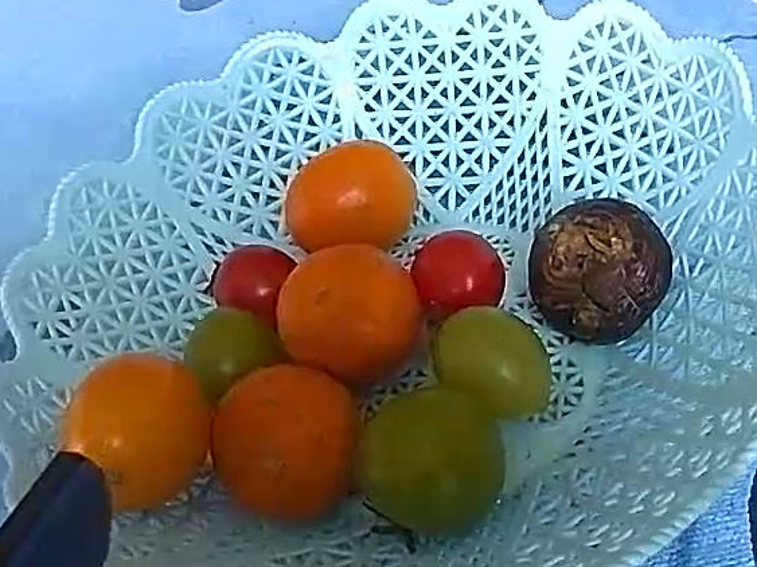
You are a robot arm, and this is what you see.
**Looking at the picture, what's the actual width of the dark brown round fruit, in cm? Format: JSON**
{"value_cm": 3.8}

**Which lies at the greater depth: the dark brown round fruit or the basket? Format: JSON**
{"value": "basket"}

